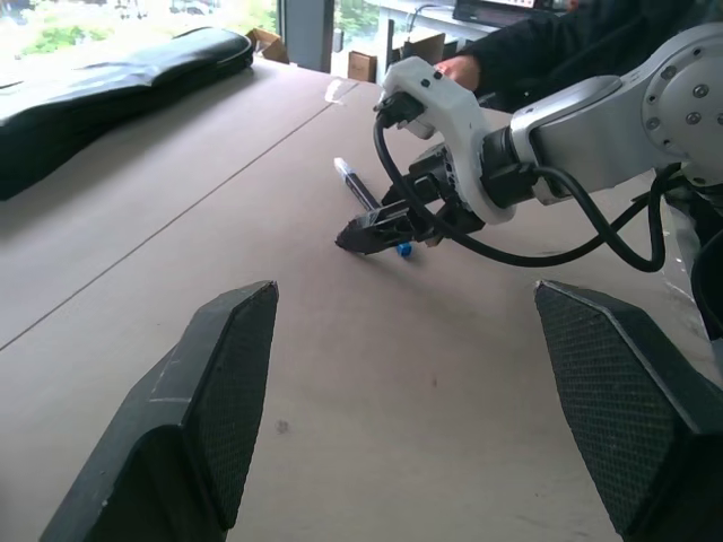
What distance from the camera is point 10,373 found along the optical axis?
0.755ft

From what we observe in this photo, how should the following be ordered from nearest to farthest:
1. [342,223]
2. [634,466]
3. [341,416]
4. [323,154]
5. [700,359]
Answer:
1. [634,466]
2. [341,416]
3. [700,359]
4. [342,223]
5. [323,154]

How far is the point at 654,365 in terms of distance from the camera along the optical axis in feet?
0.212

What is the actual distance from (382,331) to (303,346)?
4.8 centimetres

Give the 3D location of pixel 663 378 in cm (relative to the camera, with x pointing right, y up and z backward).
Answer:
(4.3, -1.5, -6.3)

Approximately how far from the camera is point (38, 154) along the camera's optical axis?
0.395 m

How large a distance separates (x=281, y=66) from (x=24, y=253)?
20.32 inches

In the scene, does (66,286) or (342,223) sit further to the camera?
(342,223)

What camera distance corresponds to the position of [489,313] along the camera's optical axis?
0.289m

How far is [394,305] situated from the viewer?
11.44 inches

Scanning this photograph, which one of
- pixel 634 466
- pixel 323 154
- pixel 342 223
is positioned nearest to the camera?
pixel 634 466

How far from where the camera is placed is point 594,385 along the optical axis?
0.077 metres

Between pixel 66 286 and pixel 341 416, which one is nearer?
pixel 341 416

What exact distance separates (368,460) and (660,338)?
159 mm

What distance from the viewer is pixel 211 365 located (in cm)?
6.5

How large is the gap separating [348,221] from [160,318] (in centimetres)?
14.5

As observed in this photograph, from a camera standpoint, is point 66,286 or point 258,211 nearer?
point 66,286

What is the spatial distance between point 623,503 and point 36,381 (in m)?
0.263

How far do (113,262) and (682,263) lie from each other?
1.412 feet

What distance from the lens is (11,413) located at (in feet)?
0.692

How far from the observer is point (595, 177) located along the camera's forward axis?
0.775 ft

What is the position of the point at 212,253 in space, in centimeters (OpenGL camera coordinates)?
(-10.8, 1.4, -32.3)

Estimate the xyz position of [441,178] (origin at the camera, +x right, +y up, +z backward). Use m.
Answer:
(0.049, 0.058, -0.275)
